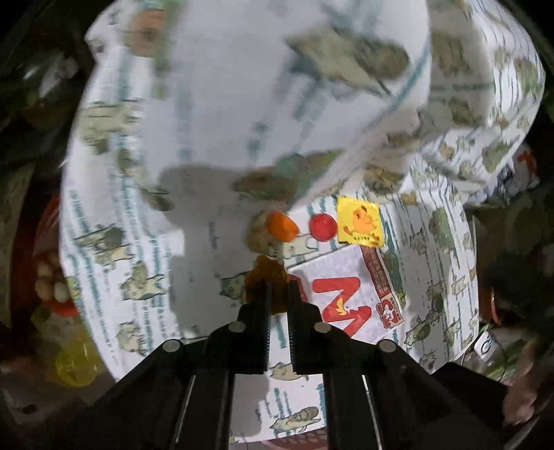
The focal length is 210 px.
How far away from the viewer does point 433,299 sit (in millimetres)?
224

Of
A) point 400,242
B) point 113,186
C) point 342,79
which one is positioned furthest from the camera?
point 400,242

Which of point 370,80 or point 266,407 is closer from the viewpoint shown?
point 370,80

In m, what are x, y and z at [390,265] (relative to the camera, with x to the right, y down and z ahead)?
(0.137, 0.042, 0.227)

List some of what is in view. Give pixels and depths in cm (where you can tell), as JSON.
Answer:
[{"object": "cat-print cloth", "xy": [214, 114], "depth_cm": 6.6}, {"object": "yellow chick sachet", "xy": [360, 222], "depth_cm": 23.2}, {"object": "orange cap", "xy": [282, 227], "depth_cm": 19.8}, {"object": "red cap", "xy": [322, 227], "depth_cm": 22.2}, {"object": "crumpled orange-brown wrapper", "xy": [264, 279]}]

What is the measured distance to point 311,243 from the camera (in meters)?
0.218

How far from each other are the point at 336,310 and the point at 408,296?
0.105m

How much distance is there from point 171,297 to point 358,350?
0.170 meters

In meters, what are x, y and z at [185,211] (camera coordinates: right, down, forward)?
(-0.061, -0.013, 0.135)

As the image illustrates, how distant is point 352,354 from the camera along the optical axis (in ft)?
0.197

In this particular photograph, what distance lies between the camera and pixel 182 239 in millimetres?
192

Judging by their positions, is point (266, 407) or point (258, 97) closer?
point (258, 97)

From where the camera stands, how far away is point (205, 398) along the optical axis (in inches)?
1.72

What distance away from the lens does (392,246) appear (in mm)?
236

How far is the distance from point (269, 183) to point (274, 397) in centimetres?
19.5

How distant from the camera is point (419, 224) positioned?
0.842 ft

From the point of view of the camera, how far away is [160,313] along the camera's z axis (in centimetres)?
16.8

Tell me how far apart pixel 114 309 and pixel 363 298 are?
260 mm
